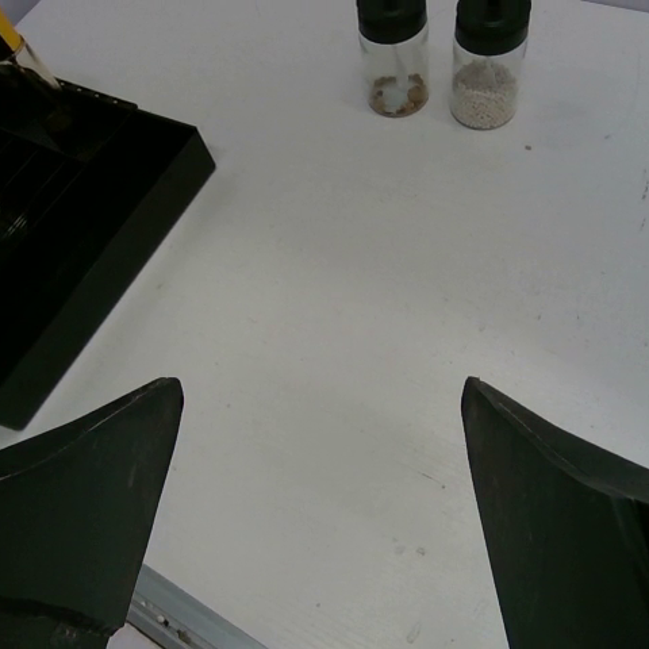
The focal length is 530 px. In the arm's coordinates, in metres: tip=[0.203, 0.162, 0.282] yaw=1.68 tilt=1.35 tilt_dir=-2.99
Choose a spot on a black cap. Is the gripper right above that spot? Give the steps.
Black cap: at (491, 26)
Where the gripper would land: (393, 517)
Offset right in the picture ≈ 0.103 m
Offset up in the picture ≈ 0.367 m
Picture right, in the arm's axes = (cos(yaw), sin(yaw)) = (cos(1.68), sin(1.68)) = (-0.109, 0.994)
Picture up, in the arm's axes = (-sin(yaw), cos(yaw)) = (-0.994, -0.109)
Move = offset right × picture right + offset up × picture up = 0.103 × (-0.109, 0.994) + 0.367 × (-0.994, -0.109) = (-0.376, 0.062) m
Goal = tip + move = (0.203, 0.162) + (-0.376, 0.062) = (-0.173, 0.224) m
Distance to move = √((-0.376)² + 0.062²) = 0.381 m
Lined up (within 0.02 m)? 0.381 ≥ 0.02, so no
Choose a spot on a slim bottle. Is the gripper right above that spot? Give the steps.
Slim bottle: at (394, 30)
Where the gripper would land: (393, 517)
Offset right in the picture ≈ 0.023 m
Offset up in the picture ≈ 0.392 m
Picture right, in the arm's axes = (cos(yaw), sin(yaw)) = (cos(1.68), sin(1.68)) = (-0.109, 0.994)
Picture up, in the arm's axes = (-sin(yaw), cos(yaw)) = (-0.994, -0.109)
Move = offset right × picture right + offset up × picture up = 0.023 × (-0.109, 0.994) + 0.392 × (-0.994, -0.109) = (-0.392, -0.020) m
Goal = tip + move = (0.203, 0.162) + (-0.392, -0.020) = (-0.189, 0.142) m
Distance to move = √((-0.392)² + (-0.020)²) = 0.393 m
Lined up (within 0.02 m)? 0.393 ≥ 0.02, so no
